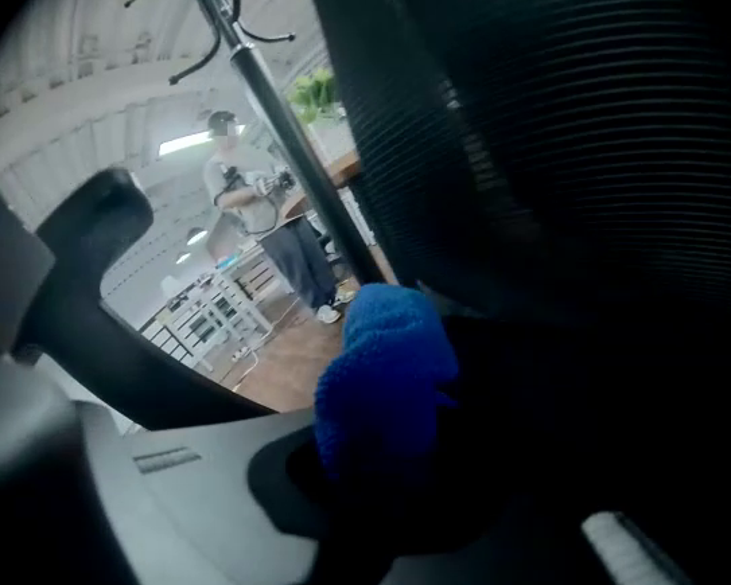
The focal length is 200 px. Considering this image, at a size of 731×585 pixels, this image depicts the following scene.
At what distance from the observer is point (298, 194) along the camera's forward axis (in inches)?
18.58

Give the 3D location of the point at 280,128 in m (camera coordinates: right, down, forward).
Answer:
(-0.125, -0.234, 0.238)

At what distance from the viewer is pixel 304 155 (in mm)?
259

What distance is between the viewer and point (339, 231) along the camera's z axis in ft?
1.026

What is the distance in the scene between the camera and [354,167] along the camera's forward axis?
39.8cm

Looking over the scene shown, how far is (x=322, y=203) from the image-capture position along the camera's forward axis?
0.959 ft

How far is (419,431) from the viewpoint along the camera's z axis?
6.3 cm

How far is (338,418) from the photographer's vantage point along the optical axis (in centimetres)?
6.3

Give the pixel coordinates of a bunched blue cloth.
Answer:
[380,367]

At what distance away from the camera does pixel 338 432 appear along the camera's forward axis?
62mm
